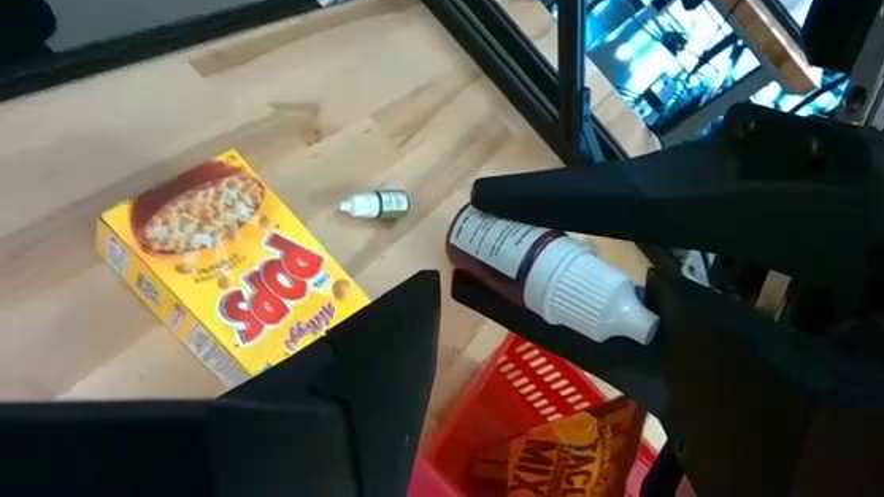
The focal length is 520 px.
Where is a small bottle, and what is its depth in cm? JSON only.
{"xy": [541, 269], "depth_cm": 10.5}
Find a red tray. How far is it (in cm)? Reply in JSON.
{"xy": [527, 391], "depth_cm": 35.3}
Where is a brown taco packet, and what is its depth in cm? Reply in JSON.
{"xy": [568, 459], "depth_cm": 28.2}
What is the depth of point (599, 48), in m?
2.52
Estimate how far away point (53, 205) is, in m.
0.26
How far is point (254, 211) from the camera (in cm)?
27.2
